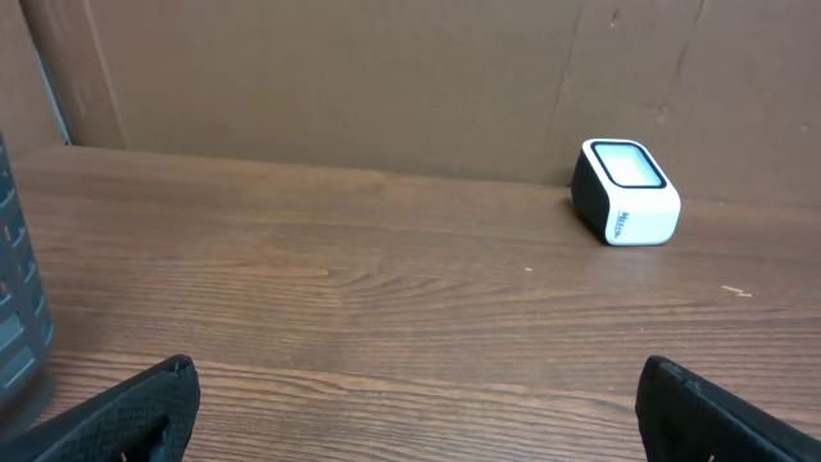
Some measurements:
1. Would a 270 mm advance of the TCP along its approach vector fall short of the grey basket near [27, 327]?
No
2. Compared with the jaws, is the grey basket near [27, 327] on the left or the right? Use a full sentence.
For alignment with the grey basket near [27, 327], the direction of travel is left.
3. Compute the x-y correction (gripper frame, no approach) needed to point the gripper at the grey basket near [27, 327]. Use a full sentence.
To line the gripper up with the grey basket near [27, 327] in its own frame, it should move 214 mm to the left and 77 mm down.
